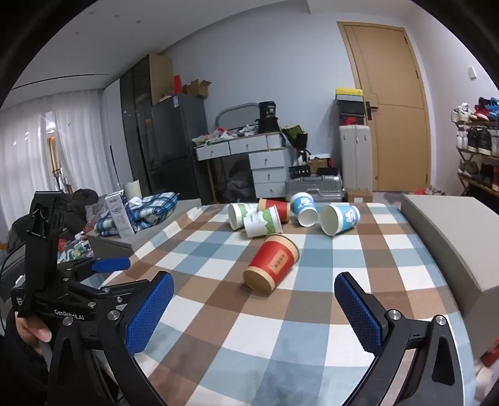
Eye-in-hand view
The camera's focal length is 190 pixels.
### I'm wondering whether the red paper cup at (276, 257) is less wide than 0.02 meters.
No.

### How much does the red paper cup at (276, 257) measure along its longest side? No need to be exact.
0.10 meters.

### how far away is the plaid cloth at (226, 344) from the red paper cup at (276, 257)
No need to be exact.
0.15 meters.

